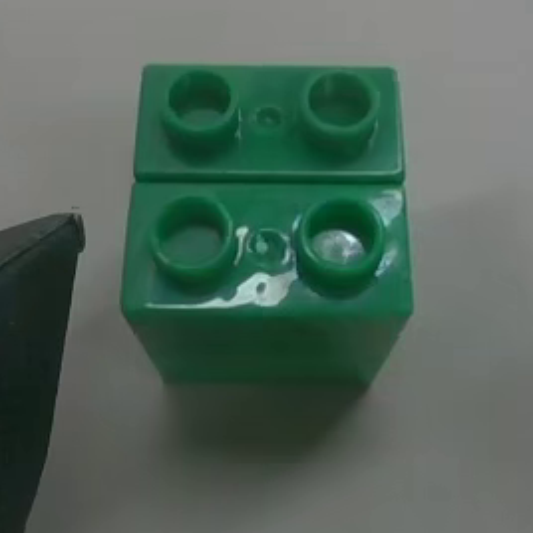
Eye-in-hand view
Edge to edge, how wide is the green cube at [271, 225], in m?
0.034 metres
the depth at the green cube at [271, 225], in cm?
9.5 centimetres
